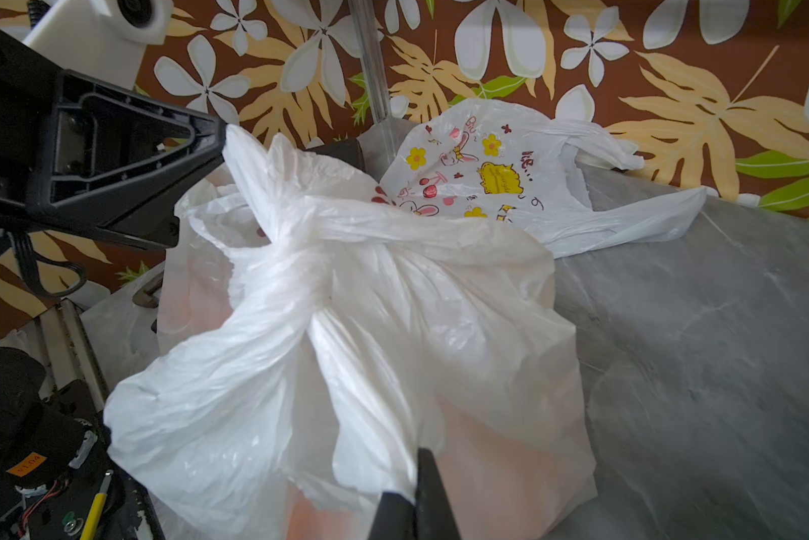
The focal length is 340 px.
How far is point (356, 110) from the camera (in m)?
0.84
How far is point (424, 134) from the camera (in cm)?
62.9
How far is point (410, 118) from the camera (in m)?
0.85
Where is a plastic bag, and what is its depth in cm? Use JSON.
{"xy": [481, 163], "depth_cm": 60.9}
